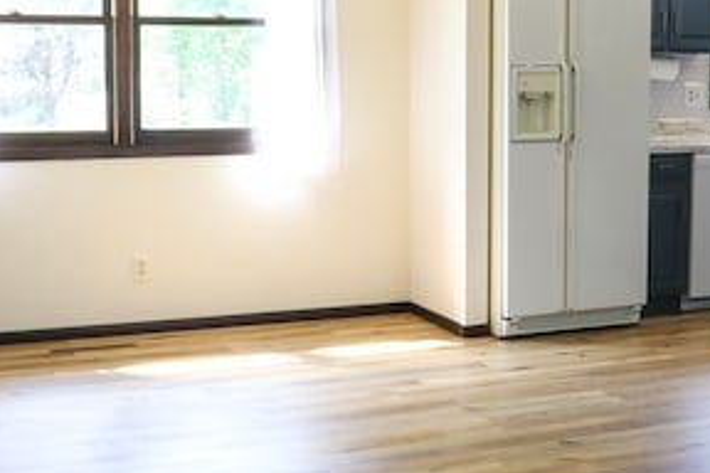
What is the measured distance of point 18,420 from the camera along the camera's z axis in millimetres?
4947

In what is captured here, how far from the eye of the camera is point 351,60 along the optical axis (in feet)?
21.7

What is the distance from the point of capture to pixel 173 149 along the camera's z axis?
639cm

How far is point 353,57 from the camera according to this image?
6.61 meters

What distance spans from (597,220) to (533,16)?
1.04 metres

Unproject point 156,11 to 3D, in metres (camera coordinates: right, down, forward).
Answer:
(-0.93, -1.06, 6.35)

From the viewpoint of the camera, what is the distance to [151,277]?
21.2 ft

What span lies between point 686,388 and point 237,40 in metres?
2.75

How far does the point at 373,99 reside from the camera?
669 cm

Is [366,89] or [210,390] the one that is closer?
[210,390]

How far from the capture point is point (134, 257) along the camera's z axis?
641 centimetres

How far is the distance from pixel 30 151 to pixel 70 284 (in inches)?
25.2

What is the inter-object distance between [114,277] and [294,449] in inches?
85.2

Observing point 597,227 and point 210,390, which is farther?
point 597,227

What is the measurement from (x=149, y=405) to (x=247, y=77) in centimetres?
199

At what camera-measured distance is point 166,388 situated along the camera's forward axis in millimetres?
5384

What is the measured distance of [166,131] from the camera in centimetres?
642

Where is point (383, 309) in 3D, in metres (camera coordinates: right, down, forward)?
(0.15, 0.37, 6.86)

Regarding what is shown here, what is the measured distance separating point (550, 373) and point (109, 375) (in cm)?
183

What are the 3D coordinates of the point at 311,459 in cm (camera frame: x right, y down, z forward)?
(-14, 73, 439)

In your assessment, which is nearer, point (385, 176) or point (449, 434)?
point (449, 434)
